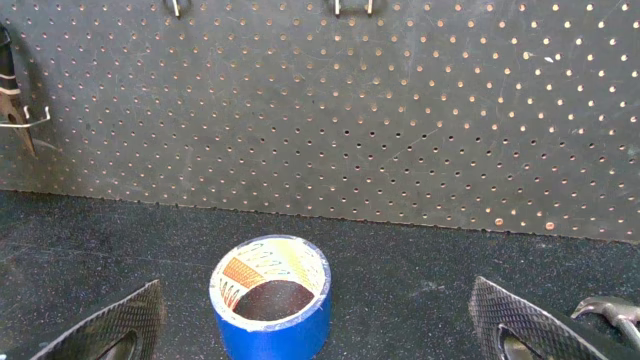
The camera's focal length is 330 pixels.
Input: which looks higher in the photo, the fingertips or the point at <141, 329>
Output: the fingertips
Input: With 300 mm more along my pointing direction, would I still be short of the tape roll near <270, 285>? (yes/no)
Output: no
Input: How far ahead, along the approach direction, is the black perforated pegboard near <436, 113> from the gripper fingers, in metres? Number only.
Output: 0.234
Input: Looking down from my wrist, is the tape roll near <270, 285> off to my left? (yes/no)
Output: yes
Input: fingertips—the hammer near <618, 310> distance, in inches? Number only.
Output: 11.6
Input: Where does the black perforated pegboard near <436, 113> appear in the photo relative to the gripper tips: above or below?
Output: above
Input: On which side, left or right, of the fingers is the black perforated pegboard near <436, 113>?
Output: right
